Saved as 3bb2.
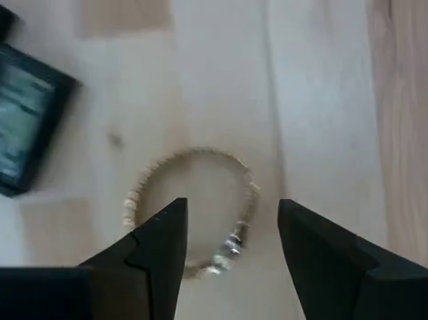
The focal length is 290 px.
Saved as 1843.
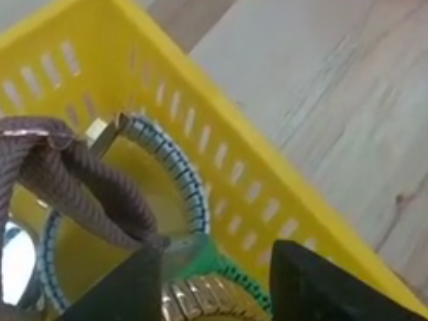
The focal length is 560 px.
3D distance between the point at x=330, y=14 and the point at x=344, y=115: 2 inches.
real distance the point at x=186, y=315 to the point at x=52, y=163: 2 inches.
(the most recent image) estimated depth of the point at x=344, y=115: 8 inches.
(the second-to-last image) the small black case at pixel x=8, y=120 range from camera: 5 inches.
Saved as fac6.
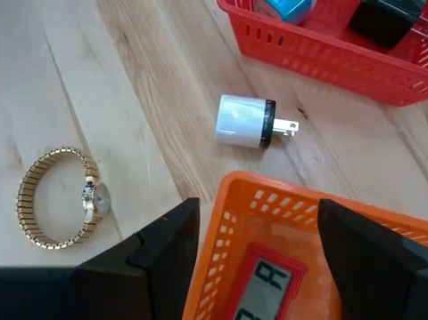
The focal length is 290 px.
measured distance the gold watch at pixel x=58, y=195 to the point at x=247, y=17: 6 inches.
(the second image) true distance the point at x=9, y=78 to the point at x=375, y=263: 4 inches.
